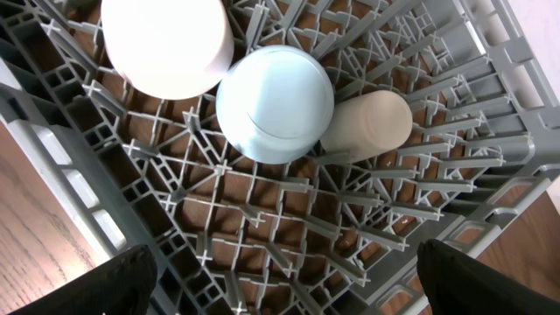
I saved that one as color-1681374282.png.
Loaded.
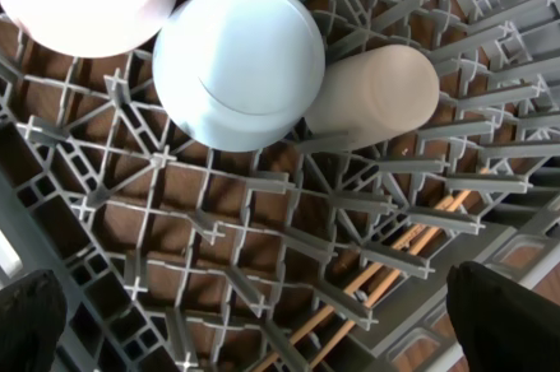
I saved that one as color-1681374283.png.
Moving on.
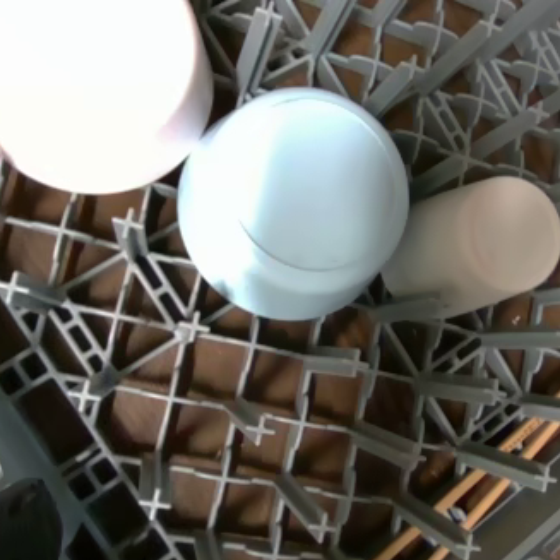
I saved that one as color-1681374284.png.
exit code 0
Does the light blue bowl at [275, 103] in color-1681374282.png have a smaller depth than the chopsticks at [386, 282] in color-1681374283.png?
Yep.

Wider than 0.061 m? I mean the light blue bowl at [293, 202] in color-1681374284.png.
Yep.

